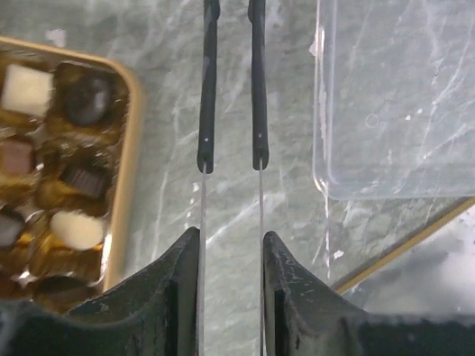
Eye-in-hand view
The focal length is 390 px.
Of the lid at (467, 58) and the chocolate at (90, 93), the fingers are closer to the chocolate.
